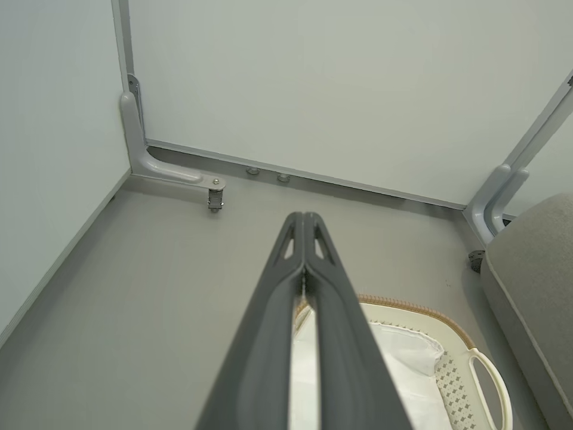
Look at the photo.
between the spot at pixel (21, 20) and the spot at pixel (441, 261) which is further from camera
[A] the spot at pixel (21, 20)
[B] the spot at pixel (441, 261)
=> B
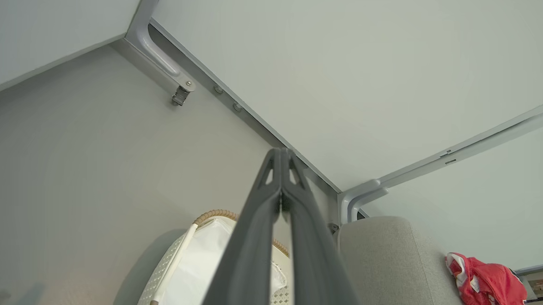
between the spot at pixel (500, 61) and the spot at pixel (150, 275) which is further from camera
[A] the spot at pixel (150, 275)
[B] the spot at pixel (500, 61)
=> B
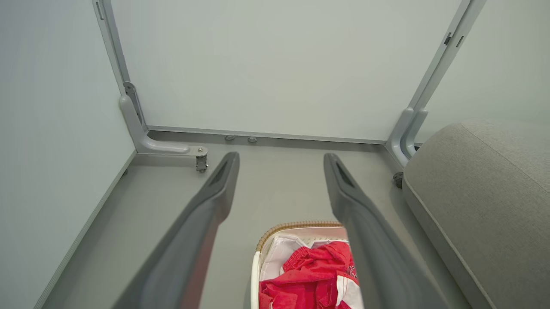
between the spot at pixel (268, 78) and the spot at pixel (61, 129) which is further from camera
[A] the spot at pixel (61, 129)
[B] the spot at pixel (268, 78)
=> B
